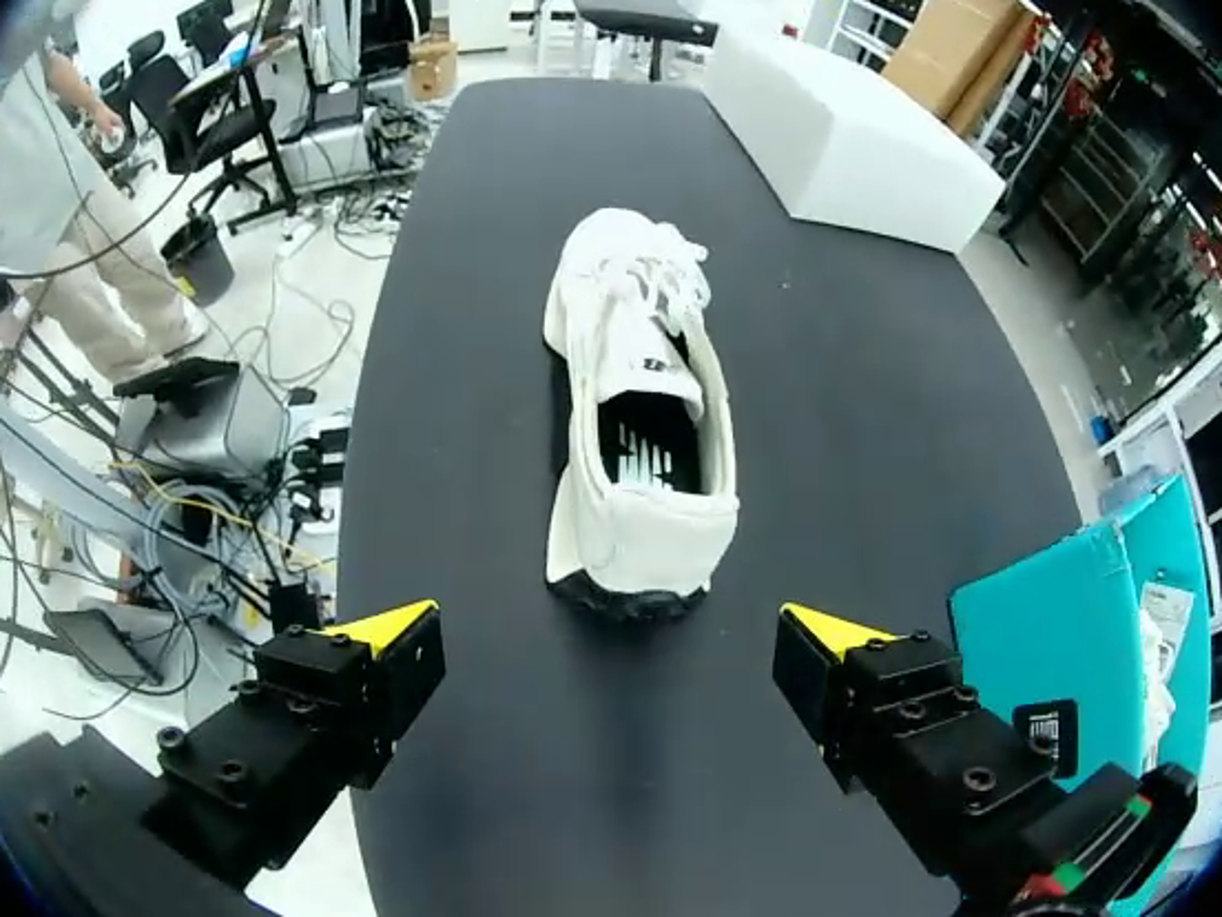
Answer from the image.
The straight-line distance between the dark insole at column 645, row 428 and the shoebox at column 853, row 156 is 381 mm.
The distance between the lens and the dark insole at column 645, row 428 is 259 mm.
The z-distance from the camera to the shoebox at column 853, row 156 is 364 mm.
